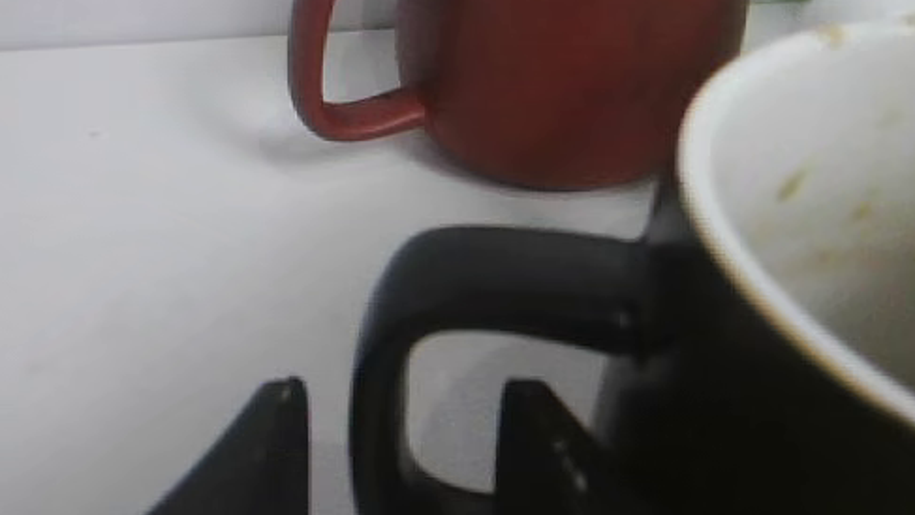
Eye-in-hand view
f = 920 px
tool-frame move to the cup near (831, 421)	3.2 cm right; 3.5 cm up; 3.9 cm back
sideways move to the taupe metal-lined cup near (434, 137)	Not visible
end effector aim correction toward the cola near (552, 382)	Can't see any cola
